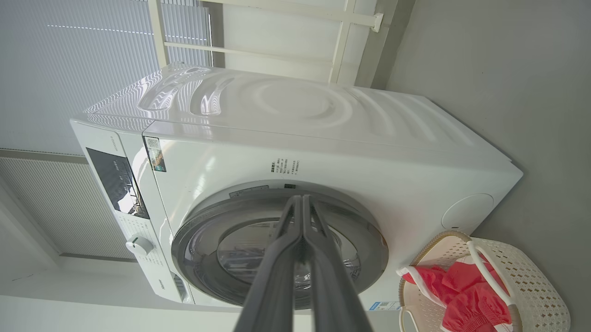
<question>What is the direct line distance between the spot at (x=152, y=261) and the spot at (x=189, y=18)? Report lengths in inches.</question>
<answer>about 44.8 inches</answer>
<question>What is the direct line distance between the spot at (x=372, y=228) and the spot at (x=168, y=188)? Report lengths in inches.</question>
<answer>about 16.4 inches</answer>
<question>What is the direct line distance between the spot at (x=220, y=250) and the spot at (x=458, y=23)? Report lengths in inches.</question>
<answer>about 36.9 inches</answer>
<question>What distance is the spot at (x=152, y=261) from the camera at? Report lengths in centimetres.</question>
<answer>about 71.1 centimetres</answer>
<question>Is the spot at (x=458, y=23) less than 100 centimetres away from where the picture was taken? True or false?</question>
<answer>true</answer>
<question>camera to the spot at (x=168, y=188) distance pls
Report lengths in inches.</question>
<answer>about 17.1 inches</answer>
